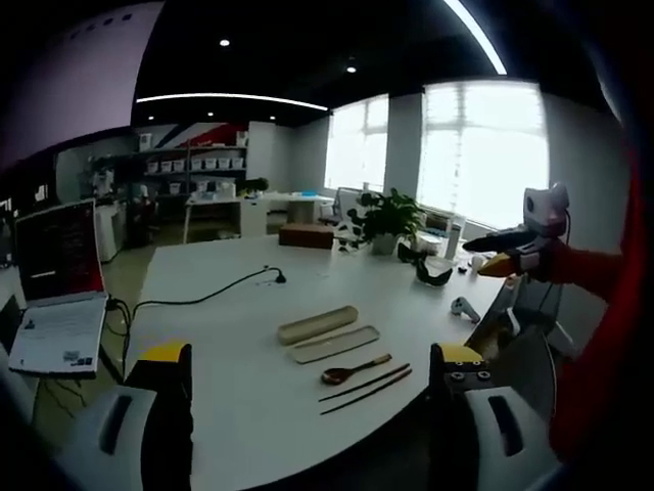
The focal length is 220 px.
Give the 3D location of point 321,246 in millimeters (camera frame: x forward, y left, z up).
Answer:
(1182, -7, 8)

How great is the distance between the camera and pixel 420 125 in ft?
8.39

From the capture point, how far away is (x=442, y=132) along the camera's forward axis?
2319 millimetres

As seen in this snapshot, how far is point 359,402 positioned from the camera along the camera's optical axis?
0.34 meters

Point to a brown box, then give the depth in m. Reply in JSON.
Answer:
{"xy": [307, 237], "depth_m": 1.176}

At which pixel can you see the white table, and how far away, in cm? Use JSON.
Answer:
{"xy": [235, 307], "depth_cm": 60.6}

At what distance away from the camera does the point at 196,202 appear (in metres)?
2.83

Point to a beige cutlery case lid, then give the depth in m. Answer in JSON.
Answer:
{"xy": [336, 346], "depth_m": 0.492}

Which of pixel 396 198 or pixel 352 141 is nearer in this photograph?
pixel 396 198

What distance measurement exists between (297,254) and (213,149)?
5.47 m

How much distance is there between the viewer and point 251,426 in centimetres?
26.6

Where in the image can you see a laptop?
(59, 307)

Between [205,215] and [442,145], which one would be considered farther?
[205,215]

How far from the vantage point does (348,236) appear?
1.15 m

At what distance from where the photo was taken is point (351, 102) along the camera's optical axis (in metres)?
3.82

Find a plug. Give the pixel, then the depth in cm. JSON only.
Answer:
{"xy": [281, 276], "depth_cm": 78.1}

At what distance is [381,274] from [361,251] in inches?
12.09

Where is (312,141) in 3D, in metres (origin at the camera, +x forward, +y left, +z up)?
(5.267, 0.210, 2.808)

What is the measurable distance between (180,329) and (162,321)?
75 mm

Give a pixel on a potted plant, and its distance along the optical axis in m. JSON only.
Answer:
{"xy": [386, 223], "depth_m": 1.120}

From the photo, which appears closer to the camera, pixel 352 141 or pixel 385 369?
pixel 385 369

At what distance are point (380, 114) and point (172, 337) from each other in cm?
423.0

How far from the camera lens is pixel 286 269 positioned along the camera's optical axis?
89.5 centimetres
